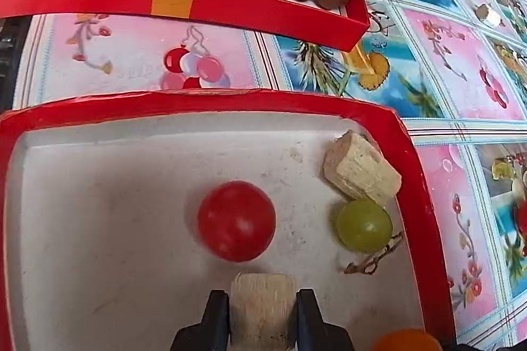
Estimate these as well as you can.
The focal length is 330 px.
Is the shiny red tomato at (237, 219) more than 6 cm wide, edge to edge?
No.
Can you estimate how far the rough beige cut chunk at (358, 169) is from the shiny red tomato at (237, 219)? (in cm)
Roughly 6.5 cm in a straight line.
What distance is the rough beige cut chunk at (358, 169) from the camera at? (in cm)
The rough beige cut chunk at (358, 169) sits about 15.0 cm away.
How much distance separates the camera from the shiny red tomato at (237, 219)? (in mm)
It's about 123 mm away.
